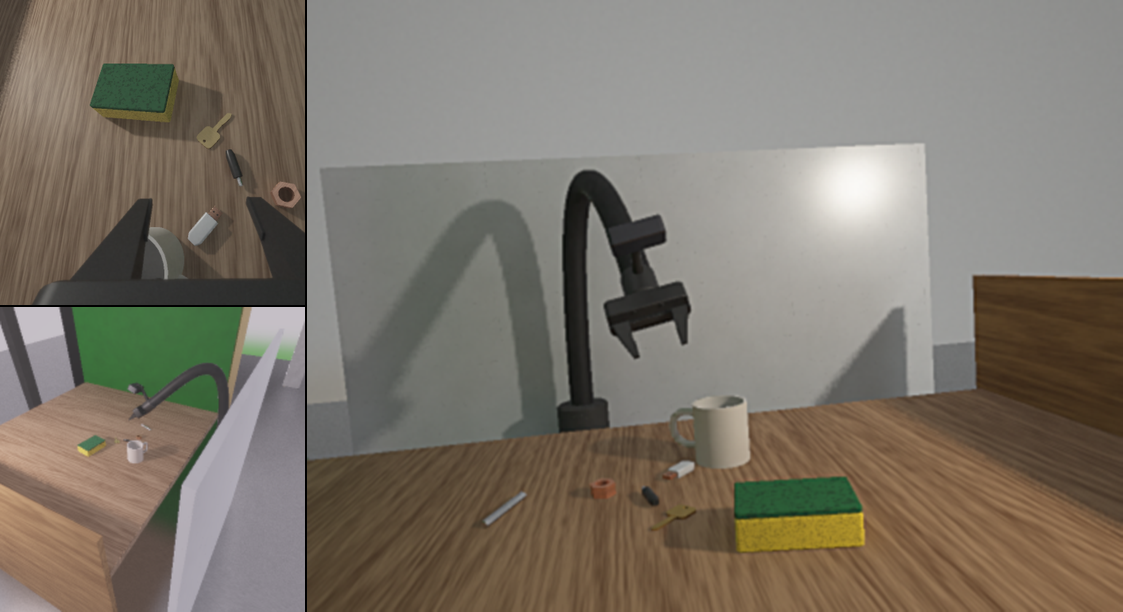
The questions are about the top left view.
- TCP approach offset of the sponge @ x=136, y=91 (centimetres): 20.8
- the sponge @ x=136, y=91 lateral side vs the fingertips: left
